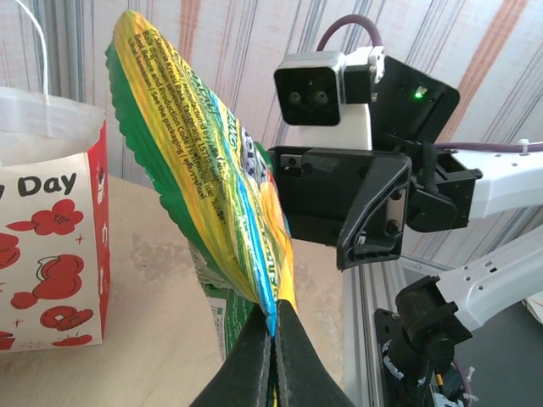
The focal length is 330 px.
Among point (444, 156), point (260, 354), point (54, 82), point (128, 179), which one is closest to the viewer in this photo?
point (260, 354)

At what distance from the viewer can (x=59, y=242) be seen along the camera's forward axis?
1.004ft

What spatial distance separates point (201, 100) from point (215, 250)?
3.7 centimetres

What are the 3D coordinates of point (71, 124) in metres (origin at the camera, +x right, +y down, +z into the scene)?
(-0.227, -0.089, 0.378)

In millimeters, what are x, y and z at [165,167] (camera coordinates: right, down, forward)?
(-25, -8, 79)

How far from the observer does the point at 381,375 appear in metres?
0.479

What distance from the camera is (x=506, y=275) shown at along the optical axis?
1.230 ft

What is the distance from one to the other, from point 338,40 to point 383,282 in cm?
46.6

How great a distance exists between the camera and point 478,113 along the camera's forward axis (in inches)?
23.48

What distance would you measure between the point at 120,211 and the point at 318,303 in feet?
1.341

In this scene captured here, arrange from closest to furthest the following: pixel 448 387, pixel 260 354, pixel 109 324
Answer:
pixel 260 354, pixel 109 324, pixel 448 387

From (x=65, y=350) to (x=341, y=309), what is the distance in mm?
410

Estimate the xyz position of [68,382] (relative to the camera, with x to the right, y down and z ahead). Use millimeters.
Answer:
(-224, 204, 367)

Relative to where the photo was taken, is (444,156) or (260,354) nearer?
(260,354)

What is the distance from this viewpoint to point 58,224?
0.295 m

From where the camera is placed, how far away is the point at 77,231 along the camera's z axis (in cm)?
31.1

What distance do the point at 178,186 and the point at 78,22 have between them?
754 mm

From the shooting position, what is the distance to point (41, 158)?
0.393 metres

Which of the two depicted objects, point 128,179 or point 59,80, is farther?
point 128,179

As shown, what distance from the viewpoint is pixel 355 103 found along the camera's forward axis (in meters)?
0.213

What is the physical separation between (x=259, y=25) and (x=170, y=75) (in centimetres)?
59.6

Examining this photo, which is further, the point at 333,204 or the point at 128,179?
the point at 128,179
